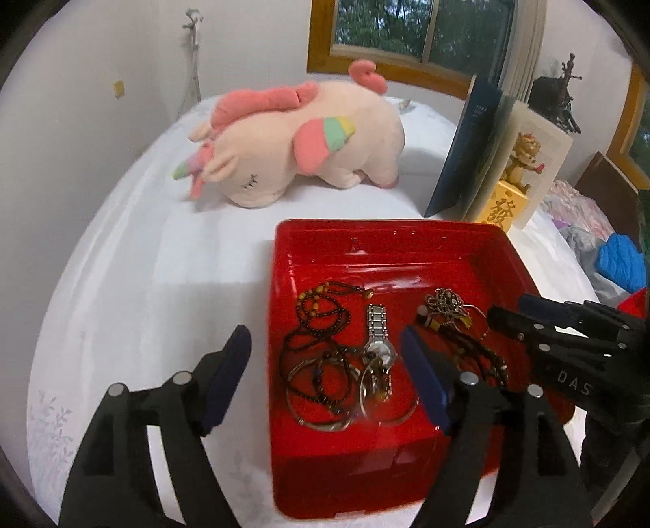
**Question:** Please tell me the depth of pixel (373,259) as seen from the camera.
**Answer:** 26.7 centimetres

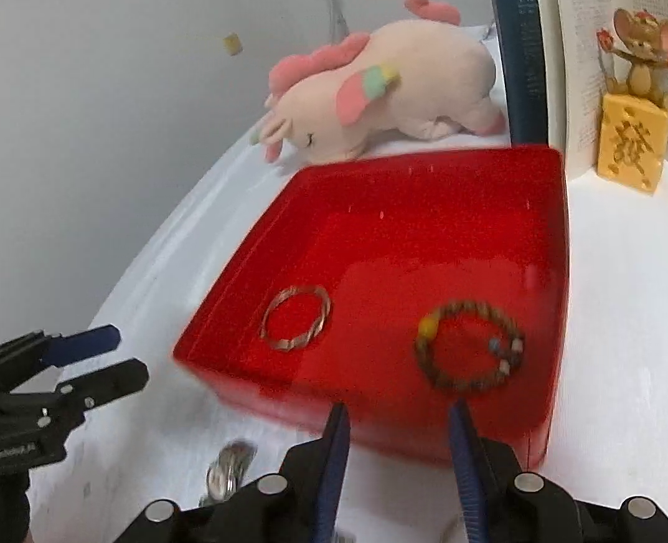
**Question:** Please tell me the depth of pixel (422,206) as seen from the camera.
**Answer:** 35.1 centimetres

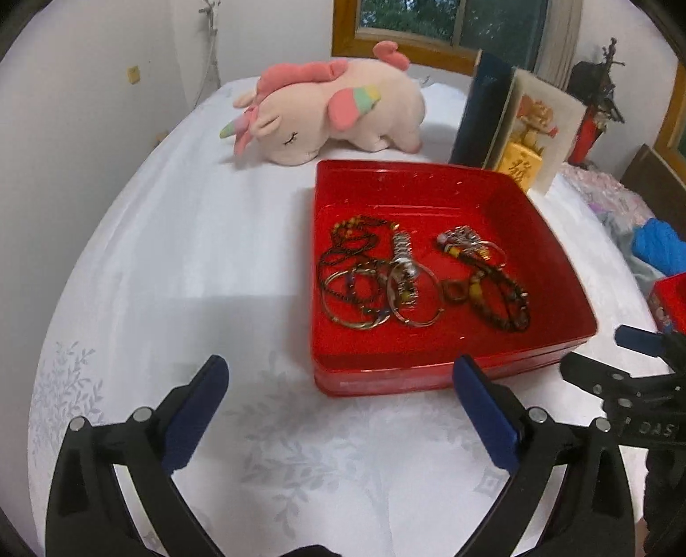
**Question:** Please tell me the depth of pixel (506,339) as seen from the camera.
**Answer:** 22.7 centimetres

